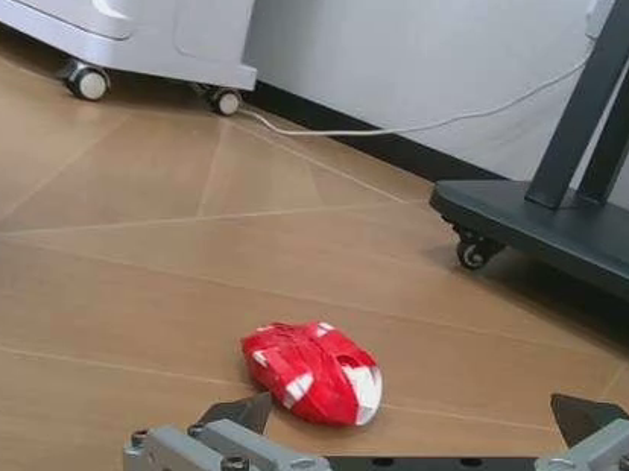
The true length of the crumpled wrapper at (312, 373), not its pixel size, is 8.4 cm.
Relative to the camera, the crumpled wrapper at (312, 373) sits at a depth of 32.2 cm.
